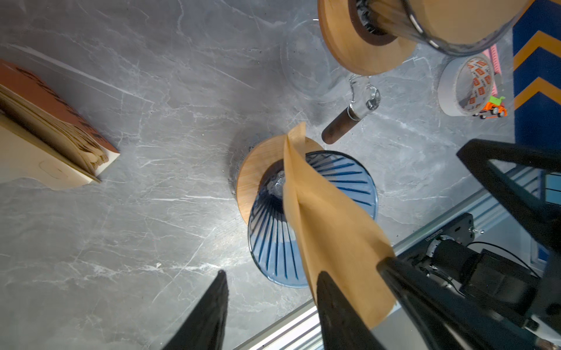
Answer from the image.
Q: What is the Euclidean distance between the spot at pixel (201,334) and the spot at pixel (142,81) (inches)? Leave out the unit.
A: 10.3
Q: Which object lies further away from the lens, the spot at pixel (128,271) or the spot at pixel (424,253)?
A: spot at pixel (424,253)
Q: What distance is the spot at pixel (142,81) from the camera at (inches)? Leave out the unit.
A: 9.1
Q: Which is farther out, the spot at pixel (130,211) or the spot at pixel (201,334)?
A: spot at pixel (130,211)
Q: Which is closest to the camera between the spot at pixel (220,165) and the spot at pixel (249,276)?
A: spot at pixel (220,165)
Q: How long would a straight line from the spot at pixel (130,211) to the spot at pixel (249,276) be (inches)? Leave out the unit.
A: 7.7
Q: Any idea how far the spot at pixel (128,271) is from the spot at pixel (424,253) (inches)? Leave out the unit.
A: 20.9
